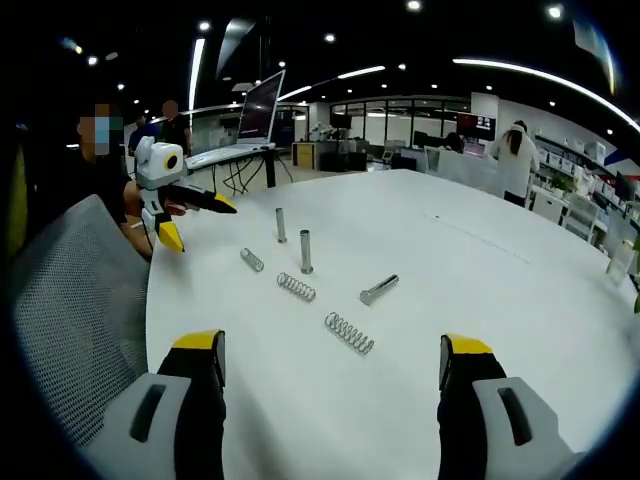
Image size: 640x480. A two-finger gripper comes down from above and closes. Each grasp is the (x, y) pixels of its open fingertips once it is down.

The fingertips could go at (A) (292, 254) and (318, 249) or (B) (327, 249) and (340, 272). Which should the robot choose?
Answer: A

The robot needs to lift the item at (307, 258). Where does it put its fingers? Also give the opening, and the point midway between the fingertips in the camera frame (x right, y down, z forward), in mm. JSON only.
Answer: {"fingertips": [[288, 255], [323, 251]], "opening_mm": 46, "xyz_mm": [-28, 12, 271]}

